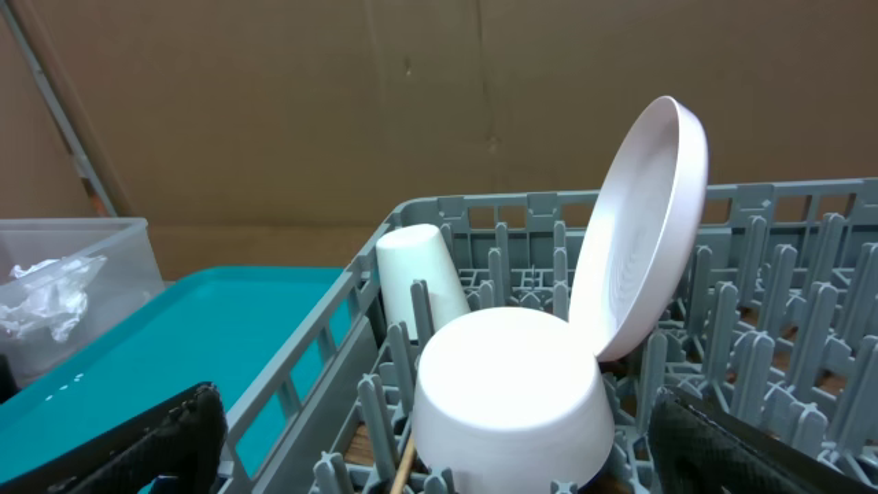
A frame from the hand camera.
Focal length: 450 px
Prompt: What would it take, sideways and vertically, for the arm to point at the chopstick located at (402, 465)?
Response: Move 21 mm left and 163 mm down.

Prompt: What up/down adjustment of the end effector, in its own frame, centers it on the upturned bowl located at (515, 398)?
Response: Move 86 mm down.

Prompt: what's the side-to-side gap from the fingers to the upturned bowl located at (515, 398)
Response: Should be 38 mm right.

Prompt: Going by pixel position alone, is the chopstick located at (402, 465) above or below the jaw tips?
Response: In the picture, the chopstick located at (402, 465) is below the jaw tips.

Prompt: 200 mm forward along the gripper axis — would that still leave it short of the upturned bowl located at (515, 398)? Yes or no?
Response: No.

